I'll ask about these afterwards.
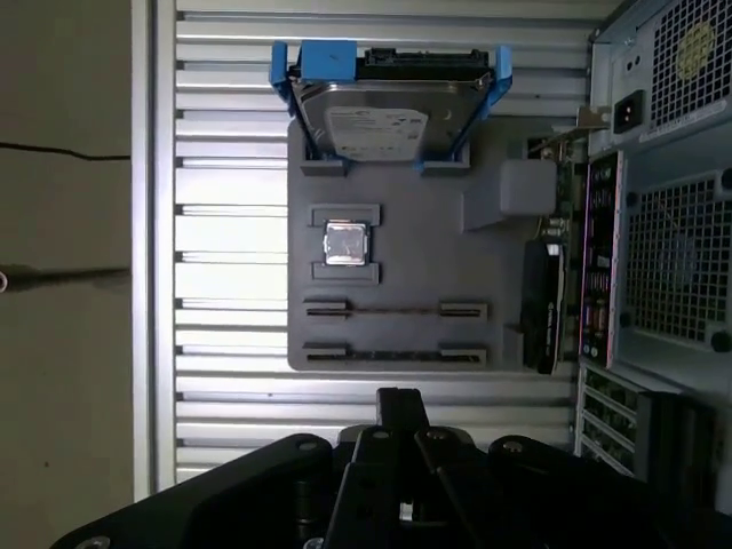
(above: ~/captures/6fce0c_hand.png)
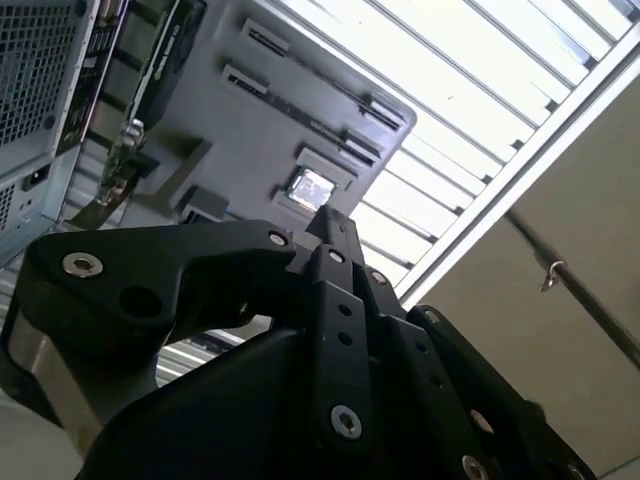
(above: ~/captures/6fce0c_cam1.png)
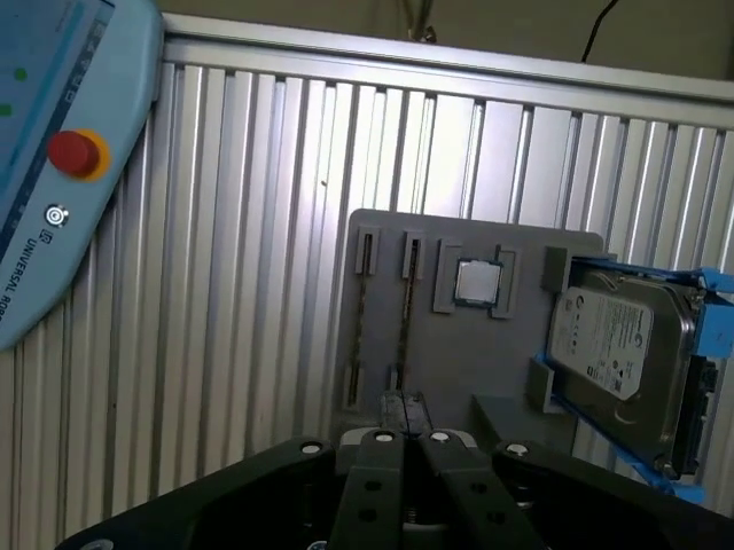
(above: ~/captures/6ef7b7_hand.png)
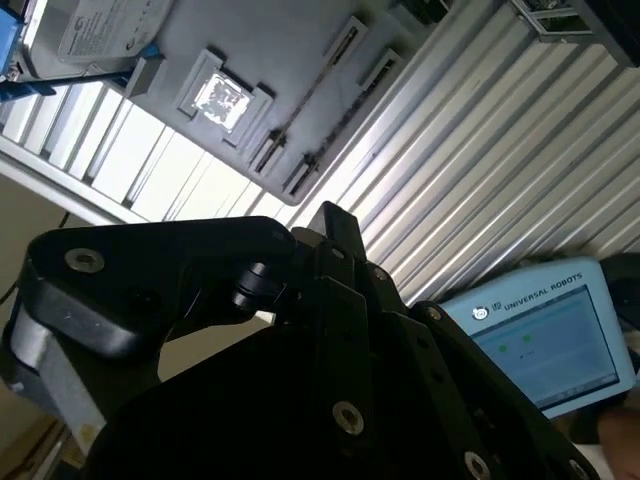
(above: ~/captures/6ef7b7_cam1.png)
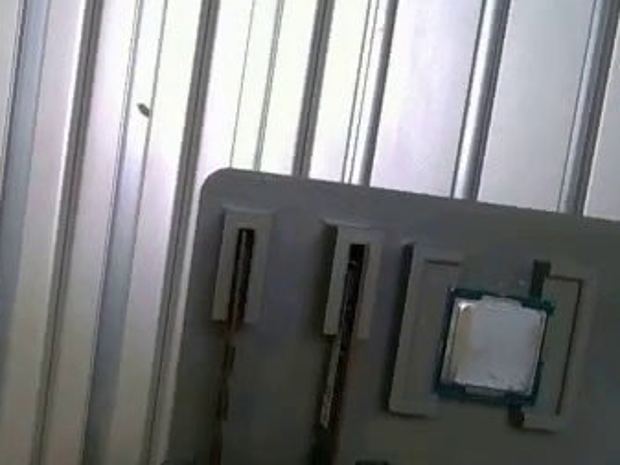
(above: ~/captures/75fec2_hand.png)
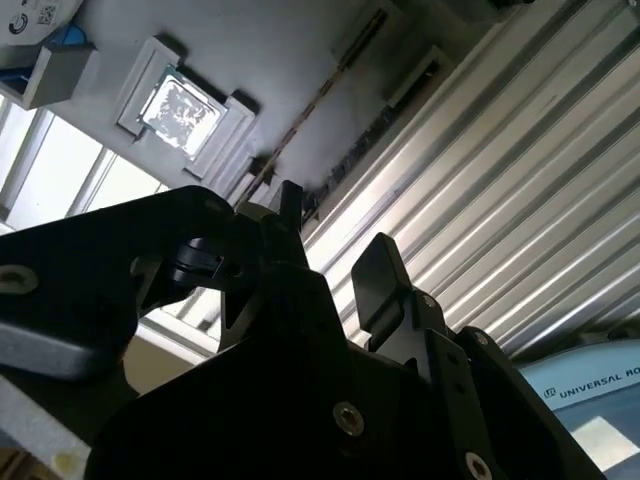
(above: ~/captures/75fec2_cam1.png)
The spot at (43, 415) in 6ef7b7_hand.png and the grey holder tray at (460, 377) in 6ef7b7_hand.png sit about 36 centimeters from each other.
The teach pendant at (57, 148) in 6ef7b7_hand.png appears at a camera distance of 31 centimeters.
